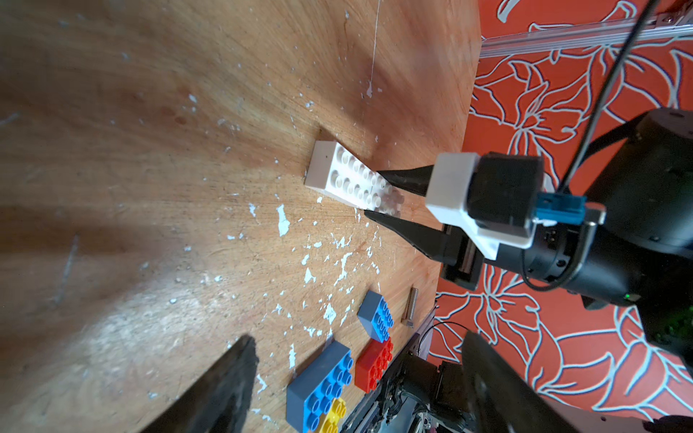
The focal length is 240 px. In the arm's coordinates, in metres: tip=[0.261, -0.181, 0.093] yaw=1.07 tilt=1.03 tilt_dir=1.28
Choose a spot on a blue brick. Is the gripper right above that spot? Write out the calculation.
Blue brick: at (374, 311)
Going straight down, the gripper lands at: (232, 286)
Gap right in the image: about 0.144 m
Gap up in the image: about -0.105 m
Image right, in the arm's axes = (cos(yaw), sin(yaw)) = (cos(1.07), sin(1.07)) = (0.480, 0.877)
Image up, in the arm's axes = (-sin(yaw), cos(yaw)) = (-0.877, 0.480)
Move = gap right * image right + gap up * image up = 0.144 * (0.480, 0.877) + (-0.105) * (-0.877, 0.480) = (0.161, 0.076) m
Target = tip + move = (0.261, -0.181) + (0.161, 0.076) = (0.422, -0.105) m
Distance to move = sqrt(0.161^2 + 0.076^2) = 0.178 m
Lined up (within 0.02 m)? 0.178 >= 0.02, so no
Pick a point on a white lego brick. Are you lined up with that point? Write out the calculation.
White lego brick: at (340, 176)
Going straight down, the gripper lands at: (232, 286)
Gap right in the image: about 0.075 m
Gap up in the image: about 0.048 m
Image right, in the arm's axes = (cos(yaw), sin(yaw)) = (cos(1.07), sin(1.07)) = (0.480, 0.877)
Image up, in the arm's axes = (-sin(yaw), cos(yaw)) = (-0.877, 0.480)
Move = gap right * image right + gap up * image up = 0.075 * (0.480, 0.877) + 0.048 * (-0.877, 0.480) = (-0.006, 0.089) m
Target = tip + move = (0.261, -0.181) + (-0.006, 0.089) = (0.255, -0.092) m
Distance to move = sqrt((-0.006)^2 + 0.089^2) = 0.089 m
Lined up (within 0.02 m)? 0.089 >= 0.02, so no
